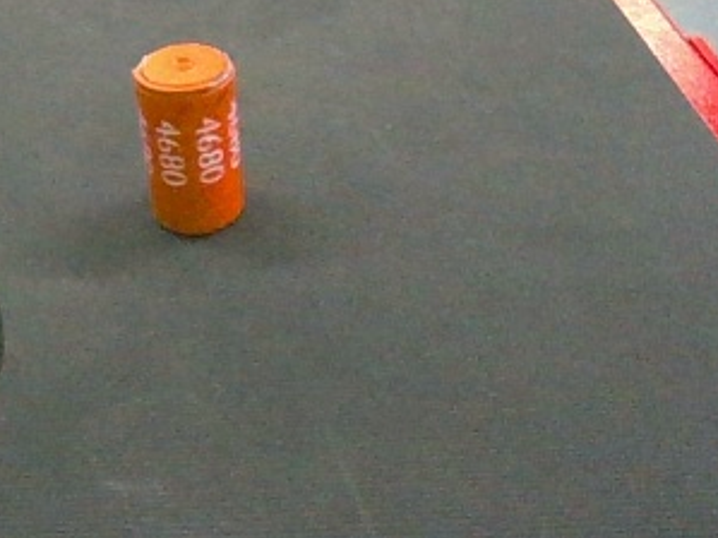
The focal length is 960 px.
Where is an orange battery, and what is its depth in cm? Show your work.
Position in the image: (186, 138)
Edge pixels: (182, 45), (197, 236)
Apparent size = √((197 − 182)² + (236 − 45)²) = 192 px
Actual size ≈ 8.8 cm
Distance from the camera = focal length × actual size ÷ apparent size = 960 × 8.8 ÷ 192 = 44.0 cm
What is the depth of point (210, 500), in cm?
32.9
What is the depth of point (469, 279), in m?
0.41
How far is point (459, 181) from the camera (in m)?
0.48
